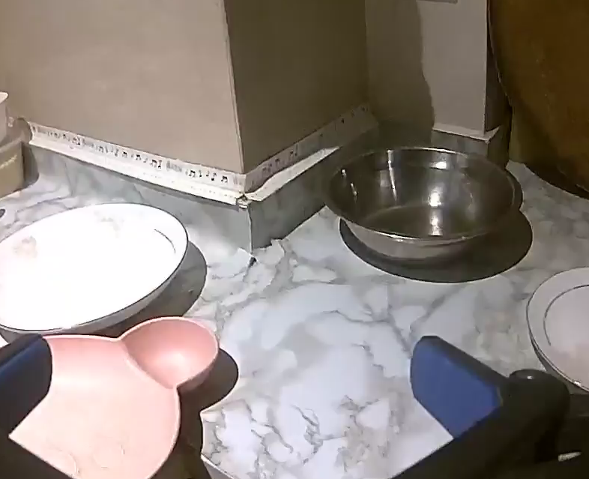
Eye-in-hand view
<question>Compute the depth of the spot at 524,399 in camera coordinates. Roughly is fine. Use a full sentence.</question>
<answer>In this image, the depth of the spot at 524,399 is roughly 3 in.</answer>
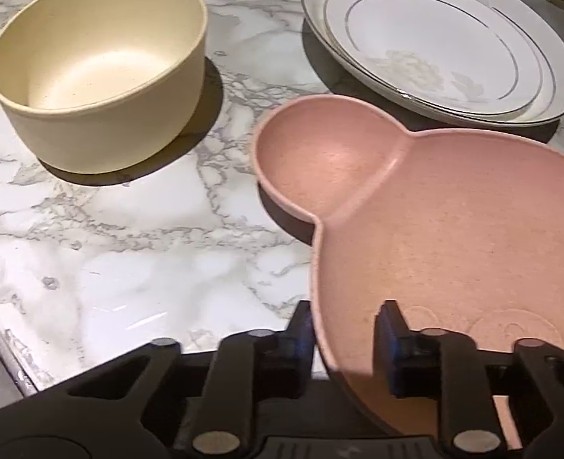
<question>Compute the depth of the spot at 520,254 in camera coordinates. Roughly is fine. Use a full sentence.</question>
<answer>In this image, the depth of the spot at 520,254 is roughly 8 in.</answer>
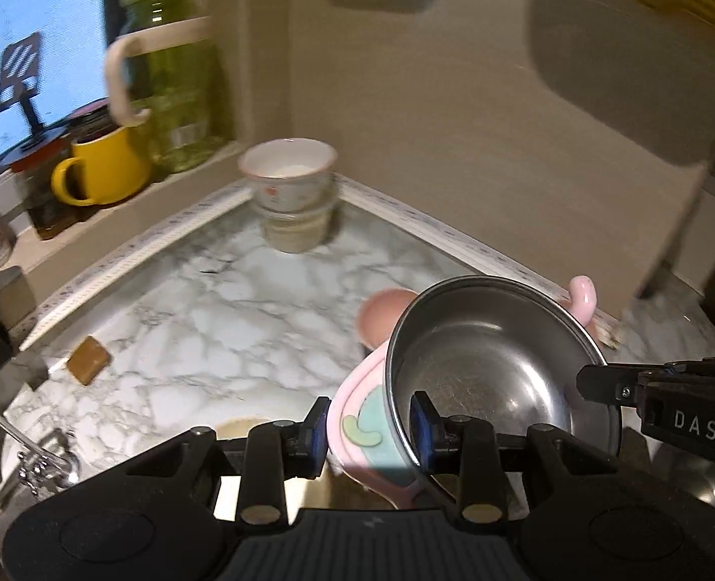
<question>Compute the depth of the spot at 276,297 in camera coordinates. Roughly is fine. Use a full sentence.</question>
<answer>In this image, the depth of the spot at 276,297 is roughly 17 in.</answer>
